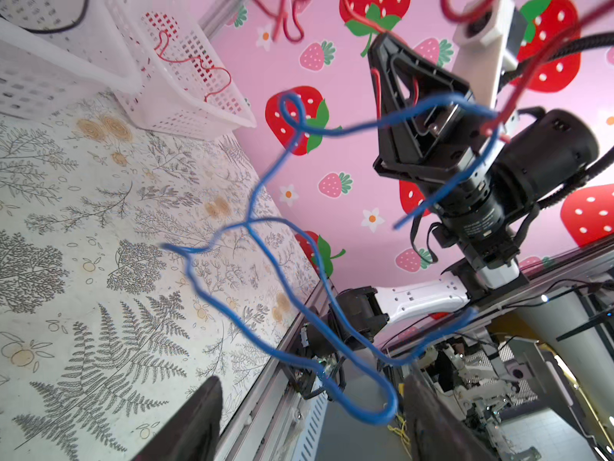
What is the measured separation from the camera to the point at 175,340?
27.2 cm

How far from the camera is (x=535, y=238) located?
24.47 inches

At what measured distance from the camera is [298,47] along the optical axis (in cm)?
70.8

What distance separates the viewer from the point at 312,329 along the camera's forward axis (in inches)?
18.09

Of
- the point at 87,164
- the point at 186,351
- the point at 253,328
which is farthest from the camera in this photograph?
the point at 253,328

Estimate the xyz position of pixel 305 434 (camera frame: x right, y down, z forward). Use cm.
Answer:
(-0.2, 26.7, 35.0)

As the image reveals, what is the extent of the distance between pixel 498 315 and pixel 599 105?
0.488 meters

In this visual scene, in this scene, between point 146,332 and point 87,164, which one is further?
point 87,164

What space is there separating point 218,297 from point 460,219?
1.006 ft

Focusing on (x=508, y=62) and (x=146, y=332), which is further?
(x=146, y=332)

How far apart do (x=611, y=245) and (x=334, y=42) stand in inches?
31.45

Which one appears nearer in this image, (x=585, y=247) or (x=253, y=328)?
(x=253, y=328)

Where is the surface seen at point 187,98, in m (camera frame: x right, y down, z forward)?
(-0.154, -0.159, 0.346)

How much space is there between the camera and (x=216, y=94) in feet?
1.848

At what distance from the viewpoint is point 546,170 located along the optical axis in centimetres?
21.8

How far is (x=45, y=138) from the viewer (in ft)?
0.896

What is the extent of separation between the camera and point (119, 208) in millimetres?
300

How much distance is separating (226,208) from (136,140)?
6.52 inches

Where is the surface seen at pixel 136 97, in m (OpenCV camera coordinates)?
(-0.228, -0.167, 0.361)

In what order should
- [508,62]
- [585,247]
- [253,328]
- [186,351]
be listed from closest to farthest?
[508,62] < [186,351] < [253,328] < [585,247]

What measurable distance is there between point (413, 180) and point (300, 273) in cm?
42.7

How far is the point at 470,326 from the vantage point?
664 mm

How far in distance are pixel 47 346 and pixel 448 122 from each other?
1.082ft
